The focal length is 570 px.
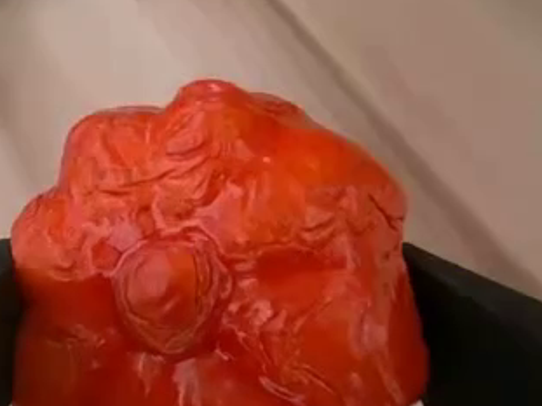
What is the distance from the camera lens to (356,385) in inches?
3.03

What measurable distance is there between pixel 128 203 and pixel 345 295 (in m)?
0.03

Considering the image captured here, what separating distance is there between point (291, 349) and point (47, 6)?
24.8 cm

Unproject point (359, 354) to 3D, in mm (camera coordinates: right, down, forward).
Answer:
(11, 19, 77)

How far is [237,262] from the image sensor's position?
0.258 ft

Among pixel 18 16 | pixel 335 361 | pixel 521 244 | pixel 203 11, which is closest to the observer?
pixel 335 361

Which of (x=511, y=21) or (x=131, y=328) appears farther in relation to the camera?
(x=511, y=21)

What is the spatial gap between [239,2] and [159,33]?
0.04 m

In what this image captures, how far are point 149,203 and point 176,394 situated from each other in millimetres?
27

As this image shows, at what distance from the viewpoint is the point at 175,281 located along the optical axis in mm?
76

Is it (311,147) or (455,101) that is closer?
(311,147)

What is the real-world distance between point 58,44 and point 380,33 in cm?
15.0

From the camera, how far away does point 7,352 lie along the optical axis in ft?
0.28

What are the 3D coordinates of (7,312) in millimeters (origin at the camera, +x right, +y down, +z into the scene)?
(-41, 17, 84)

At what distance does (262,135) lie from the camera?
0.09m

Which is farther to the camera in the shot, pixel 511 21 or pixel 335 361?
pixel 511 21

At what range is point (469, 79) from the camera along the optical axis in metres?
0.20

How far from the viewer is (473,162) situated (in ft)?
0.64

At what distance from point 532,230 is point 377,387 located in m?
0.13

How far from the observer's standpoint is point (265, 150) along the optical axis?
83mm

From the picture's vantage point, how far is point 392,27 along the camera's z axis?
0.685ft

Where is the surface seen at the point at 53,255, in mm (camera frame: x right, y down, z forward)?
(-33, 8, 82)

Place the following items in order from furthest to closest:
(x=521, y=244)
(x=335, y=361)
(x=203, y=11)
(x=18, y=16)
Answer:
1. (x=18, y=16)
2. (x=203, y=11)
3. (x=521, y=244)
4. (x=335, y=361)
